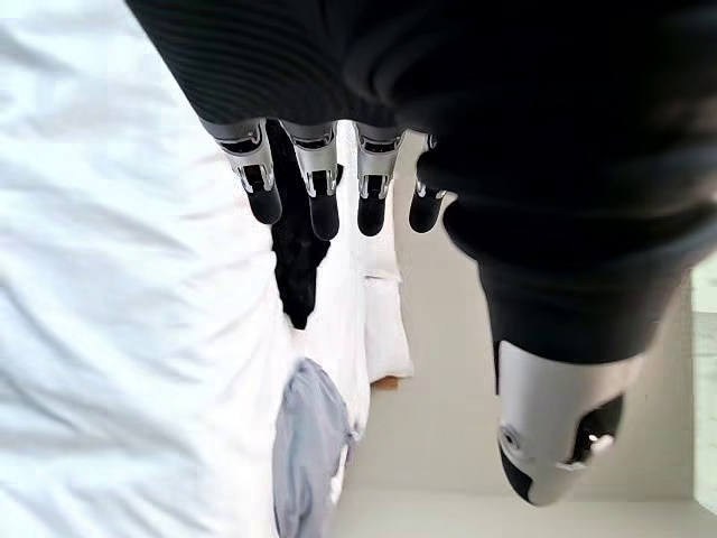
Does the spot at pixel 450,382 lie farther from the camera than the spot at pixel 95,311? Yes.
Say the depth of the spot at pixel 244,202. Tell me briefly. The depth is 15.7 inches.
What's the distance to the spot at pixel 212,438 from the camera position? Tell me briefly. Maybe 15.3 inches.
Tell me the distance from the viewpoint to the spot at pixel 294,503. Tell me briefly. It's about 20.2 inches away.
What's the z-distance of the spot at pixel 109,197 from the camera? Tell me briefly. Somewhere near 14.1 inches.
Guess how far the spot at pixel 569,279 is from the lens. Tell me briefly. 2.4 inches or so.
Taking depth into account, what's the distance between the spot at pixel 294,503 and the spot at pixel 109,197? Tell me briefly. Straight line: 18.1 inches.
